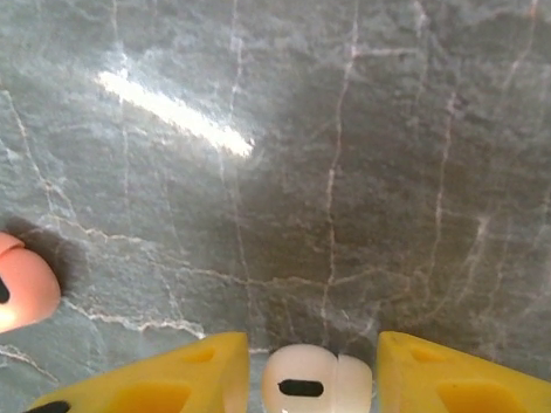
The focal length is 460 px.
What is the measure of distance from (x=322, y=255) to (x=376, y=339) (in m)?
0.022

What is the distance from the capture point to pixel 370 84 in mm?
70

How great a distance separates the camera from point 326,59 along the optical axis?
0.070m

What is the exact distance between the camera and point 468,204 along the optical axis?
0.074 m

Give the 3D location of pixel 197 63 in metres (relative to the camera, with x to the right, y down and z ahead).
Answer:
(-0.013, -0.024, 0.076)

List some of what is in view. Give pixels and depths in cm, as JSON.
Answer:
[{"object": "white earbud", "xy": [316, 385], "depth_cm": 8.8}, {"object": "salmon-pink earbud", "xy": [9, 283], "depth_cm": 9.8}]

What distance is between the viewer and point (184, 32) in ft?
0.244

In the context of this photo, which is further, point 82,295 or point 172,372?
point 82,295

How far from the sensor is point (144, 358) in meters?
0.114

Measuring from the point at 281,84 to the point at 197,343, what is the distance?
0.049 m

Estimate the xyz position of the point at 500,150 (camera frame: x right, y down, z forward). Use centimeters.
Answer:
(3.5, -0.9, 6.8)

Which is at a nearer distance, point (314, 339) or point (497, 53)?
point (497, 53)

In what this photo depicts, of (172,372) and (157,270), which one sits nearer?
(172,372)

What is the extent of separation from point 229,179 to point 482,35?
4.8cm

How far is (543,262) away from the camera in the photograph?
0.075 metres

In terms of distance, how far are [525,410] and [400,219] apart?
33mm

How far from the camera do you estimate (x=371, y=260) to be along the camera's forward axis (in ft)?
0.275

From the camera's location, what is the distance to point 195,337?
106 mm
